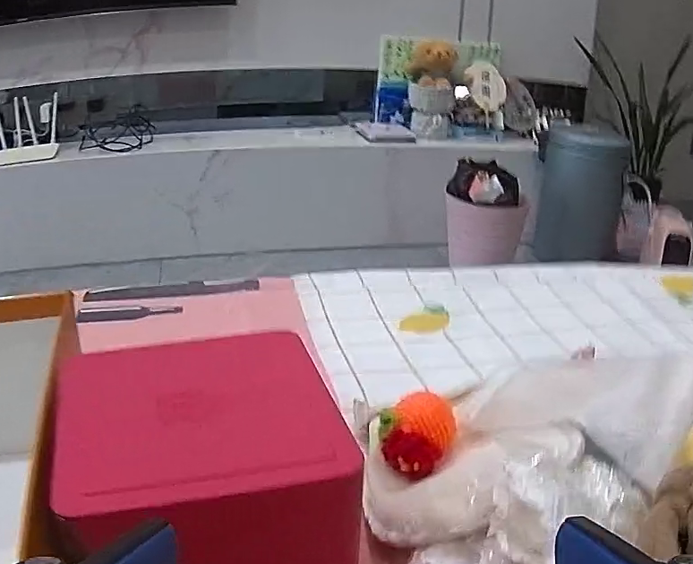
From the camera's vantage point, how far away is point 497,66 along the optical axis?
1975mm

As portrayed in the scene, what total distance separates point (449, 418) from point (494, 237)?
3.922 feet

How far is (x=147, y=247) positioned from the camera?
170.2cm

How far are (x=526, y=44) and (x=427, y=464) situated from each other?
1.89 metres

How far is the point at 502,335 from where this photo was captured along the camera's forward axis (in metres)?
0.56

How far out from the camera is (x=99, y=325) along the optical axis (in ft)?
1.78

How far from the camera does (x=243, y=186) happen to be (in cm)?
170.1

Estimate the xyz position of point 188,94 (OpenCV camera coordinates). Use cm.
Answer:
(-44.5, -53.8, 182.1)

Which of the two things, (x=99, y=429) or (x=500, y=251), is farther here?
(x=500, y=251)

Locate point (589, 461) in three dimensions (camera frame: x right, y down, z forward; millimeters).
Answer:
(122, 88, 312)

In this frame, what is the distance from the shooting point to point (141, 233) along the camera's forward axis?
1.68 meters

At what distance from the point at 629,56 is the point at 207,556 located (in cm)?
226.8

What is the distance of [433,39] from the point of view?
189.2cm

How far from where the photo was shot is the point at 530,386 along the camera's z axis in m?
0.39

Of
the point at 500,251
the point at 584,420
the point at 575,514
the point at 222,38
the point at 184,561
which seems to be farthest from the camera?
the point at 222,38

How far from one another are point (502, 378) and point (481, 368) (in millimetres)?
111

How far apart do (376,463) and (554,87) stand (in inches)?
76.02

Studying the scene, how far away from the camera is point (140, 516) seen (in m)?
0.21

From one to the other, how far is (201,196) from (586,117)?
1286 mm

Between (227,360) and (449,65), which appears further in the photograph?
(449,65)

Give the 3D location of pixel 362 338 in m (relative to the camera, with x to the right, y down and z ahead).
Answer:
(0.013, 0.046, 0.550)

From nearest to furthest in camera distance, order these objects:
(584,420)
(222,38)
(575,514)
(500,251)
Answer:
(575,514) → (584,420) → (500,251) → (222,38)
